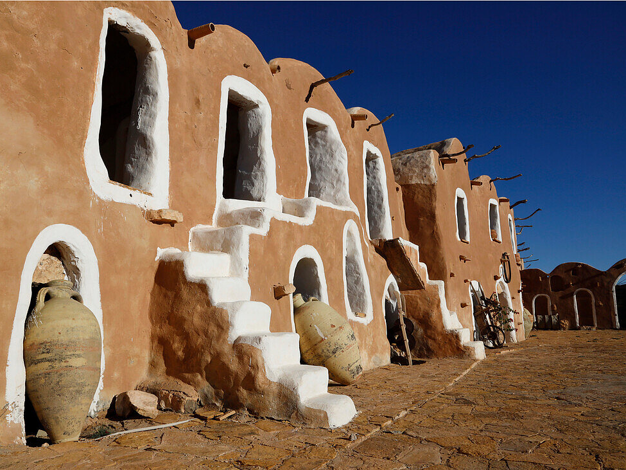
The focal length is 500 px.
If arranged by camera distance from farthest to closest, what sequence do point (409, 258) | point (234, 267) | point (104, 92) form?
point (409, 258) → point (104, 92) → point (234, 267)

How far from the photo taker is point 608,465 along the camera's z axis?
3.49m

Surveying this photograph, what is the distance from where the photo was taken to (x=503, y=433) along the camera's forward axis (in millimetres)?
4299

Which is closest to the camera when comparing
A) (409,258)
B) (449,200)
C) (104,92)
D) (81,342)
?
(81,342)

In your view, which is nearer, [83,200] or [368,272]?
[83,200]

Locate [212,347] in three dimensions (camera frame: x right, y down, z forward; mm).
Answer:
(-970, 1081, 4816)

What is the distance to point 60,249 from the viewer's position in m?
4.43

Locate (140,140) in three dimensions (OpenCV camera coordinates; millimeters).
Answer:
(-1982, -1088, 5741)

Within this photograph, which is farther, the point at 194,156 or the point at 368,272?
the point at 368,272

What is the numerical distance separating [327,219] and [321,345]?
2149mm

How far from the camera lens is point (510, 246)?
798 inches

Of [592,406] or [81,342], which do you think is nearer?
[81,342]

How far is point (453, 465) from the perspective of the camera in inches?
138

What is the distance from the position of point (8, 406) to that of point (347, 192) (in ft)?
22.9

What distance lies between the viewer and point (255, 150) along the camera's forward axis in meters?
7.59

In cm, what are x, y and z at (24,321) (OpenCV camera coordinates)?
(-222, 66, 381)

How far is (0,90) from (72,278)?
1663mm

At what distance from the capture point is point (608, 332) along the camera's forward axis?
20.9 m

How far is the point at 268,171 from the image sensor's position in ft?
24.5

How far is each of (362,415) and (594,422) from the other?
209 cm

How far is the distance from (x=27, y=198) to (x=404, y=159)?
10.8 metres

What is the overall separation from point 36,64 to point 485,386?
6.36 meters

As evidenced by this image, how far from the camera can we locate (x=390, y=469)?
11.2ft
